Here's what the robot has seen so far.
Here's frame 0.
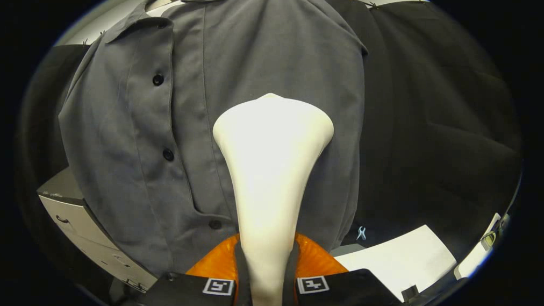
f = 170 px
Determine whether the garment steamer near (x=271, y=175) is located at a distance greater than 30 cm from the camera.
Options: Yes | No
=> No
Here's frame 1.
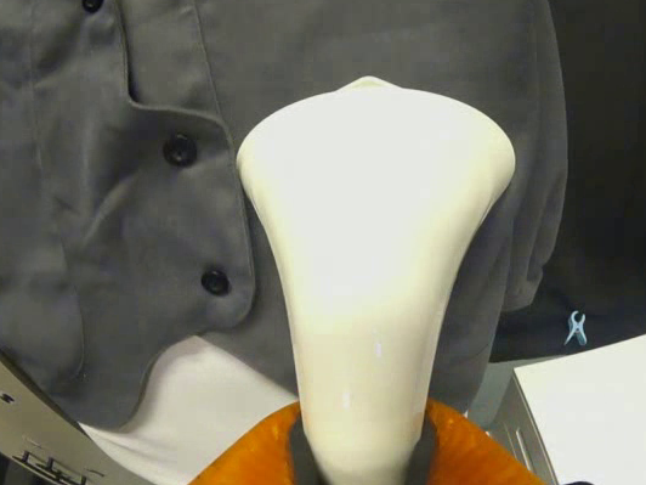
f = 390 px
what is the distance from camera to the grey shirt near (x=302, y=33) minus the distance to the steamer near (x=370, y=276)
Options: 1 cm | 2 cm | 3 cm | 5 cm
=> 5 cm
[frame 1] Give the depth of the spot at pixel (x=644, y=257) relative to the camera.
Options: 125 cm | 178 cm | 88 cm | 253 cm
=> 88 cm
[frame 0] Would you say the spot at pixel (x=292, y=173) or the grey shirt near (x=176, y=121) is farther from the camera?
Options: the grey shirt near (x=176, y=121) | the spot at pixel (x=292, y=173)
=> the grey shirt near (x=176, y=121)
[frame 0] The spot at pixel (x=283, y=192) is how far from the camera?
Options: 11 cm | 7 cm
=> 11 cm
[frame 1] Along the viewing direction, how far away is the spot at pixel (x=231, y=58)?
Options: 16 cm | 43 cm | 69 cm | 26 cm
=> 16 cm
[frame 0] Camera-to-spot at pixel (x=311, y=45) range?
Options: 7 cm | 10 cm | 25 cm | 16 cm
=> 16 cm
